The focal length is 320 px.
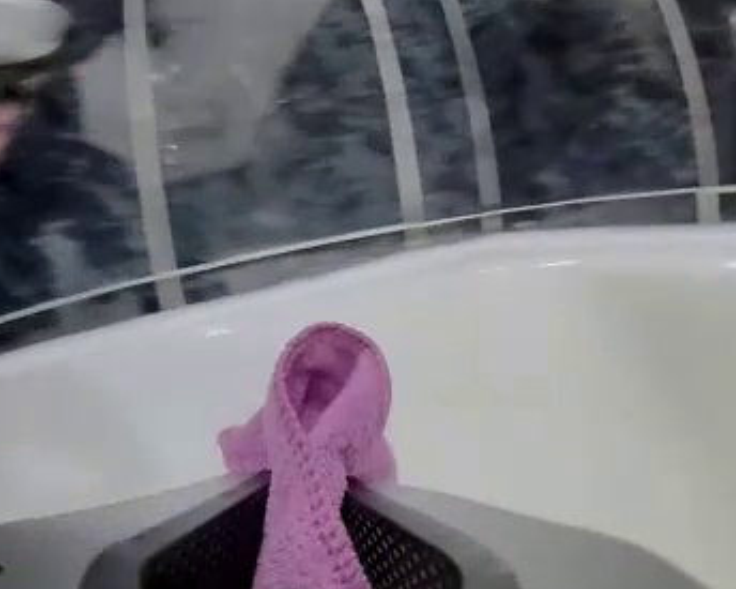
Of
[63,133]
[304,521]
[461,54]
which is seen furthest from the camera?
[461,54]

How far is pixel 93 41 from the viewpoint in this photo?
0.156 metres

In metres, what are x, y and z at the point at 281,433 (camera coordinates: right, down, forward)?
(-0.026, 0.043, 0.090)

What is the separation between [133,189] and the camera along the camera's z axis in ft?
0.627

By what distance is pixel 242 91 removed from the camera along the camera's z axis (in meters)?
0.223

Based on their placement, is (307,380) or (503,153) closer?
(307,380)

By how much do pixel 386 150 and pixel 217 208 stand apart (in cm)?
16.5

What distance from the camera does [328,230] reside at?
274 mm

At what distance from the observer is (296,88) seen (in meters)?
0.245

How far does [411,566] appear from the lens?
0.064 meters

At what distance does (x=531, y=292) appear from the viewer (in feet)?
0.811

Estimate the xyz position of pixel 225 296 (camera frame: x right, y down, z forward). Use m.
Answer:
(-0.109, 0.001, 0.232)

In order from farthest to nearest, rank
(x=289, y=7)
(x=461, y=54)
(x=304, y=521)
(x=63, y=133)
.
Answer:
(x=461, y=54)
(x=289, y=7)
(x=63, y=133)
(x=304, y=521)

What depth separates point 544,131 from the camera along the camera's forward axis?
28.8cm

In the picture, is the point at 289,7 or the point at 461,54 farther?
the point at 461,54

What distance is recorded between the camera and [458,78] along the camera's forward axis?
0.332m

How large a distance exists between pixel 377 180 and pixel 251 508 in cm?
27.5

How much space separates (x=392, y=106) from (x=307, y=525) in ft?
1.088

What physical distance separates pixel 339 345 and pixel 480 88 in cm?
36.7

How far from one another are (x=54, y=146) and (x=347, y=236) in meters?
0.247

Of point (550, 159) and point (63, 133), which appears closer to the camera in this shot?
point (63, 133)

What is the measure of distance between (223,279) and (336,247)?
101mm

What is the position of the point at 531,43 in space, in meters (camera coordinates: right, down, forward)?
(0.169, -0.245, 0.265)
